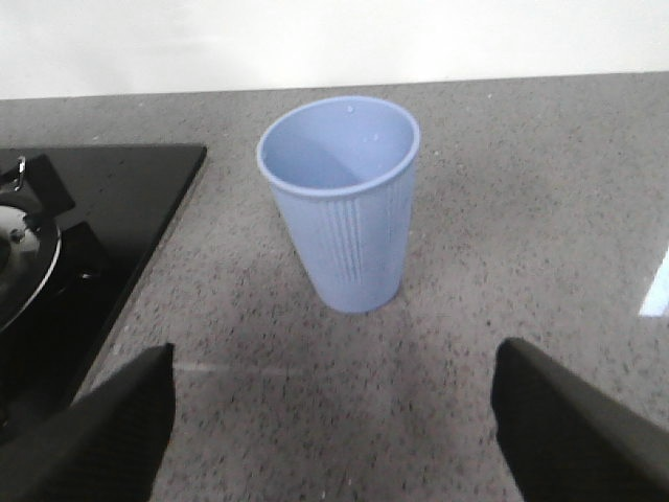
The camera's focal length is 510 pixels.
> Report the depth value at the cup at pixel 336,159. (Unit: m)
0.298
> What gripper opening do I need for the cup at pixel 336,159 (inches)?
2.8
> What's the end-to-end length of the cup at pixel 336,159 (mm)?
118
